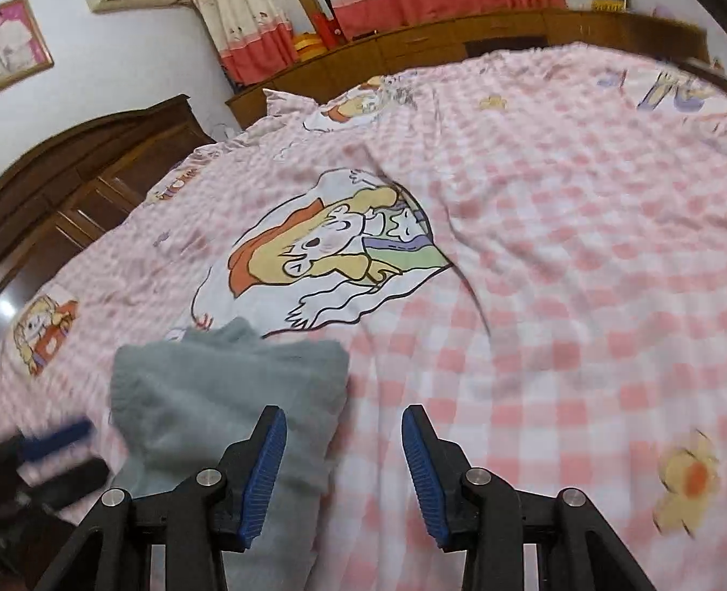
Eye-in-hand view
(1) How far into the scene is the pink checked bedspread near (561, 301), counting from the camera in cm? No need to be exact. Just the number.
Solution: 19
(2) farther from camera: the spot at pixel (450, 395) than the spot at pixel (123, 538)? Return a boolean.
Solution: true
(3) What's nearer the camera in this picture, the spot at pixel (325, 272) or the spot at pixel (626, 351)?
Solution: spot at pixel (626, 351)
(4) Could you work out the distance between the spot at pixel (325, 272) and the pink checked bedspread near (561, 301) in cm? No need to be exact. Just the number.
Solution: 19
(5) How far away does the spot at pixel (425, 181) sit from the point where this was shot in cm? No need to be exact. Just the number.
Solution: 33
(6) How far do you reckon the spot at pixel (425, 181) is from the spot at pixel (626, 351) in cm? No need to be exact. Just the number.
Solution: 26
(7) How far off is the spot at pixel (378, 473) from whoever took this picture in cm? No need to be exact. Just the number.
Solution: 15
